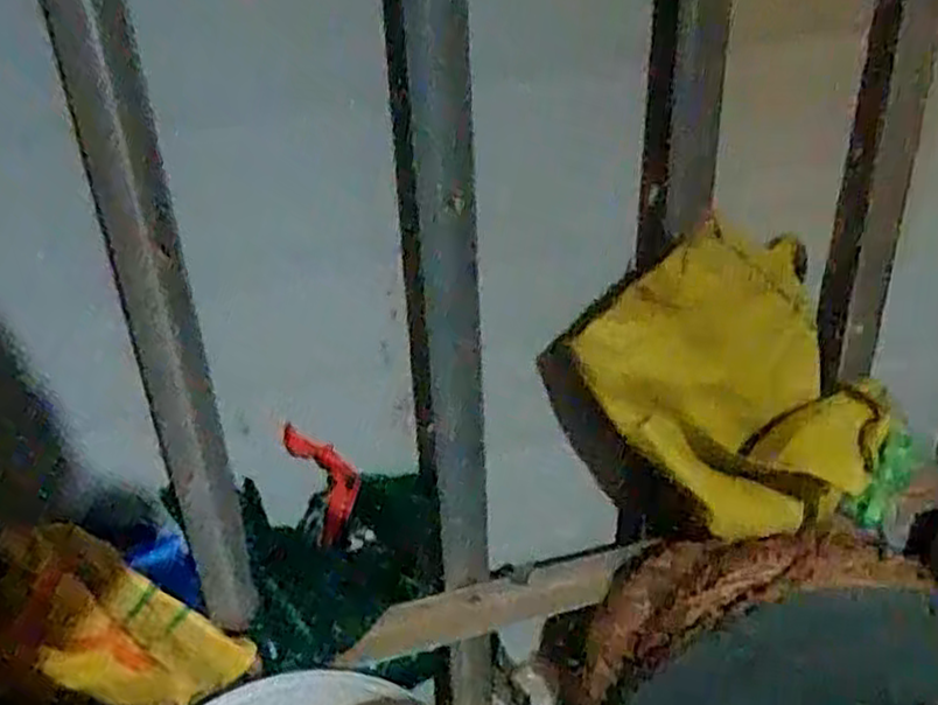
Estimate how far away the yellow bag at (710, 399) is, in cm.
70.8
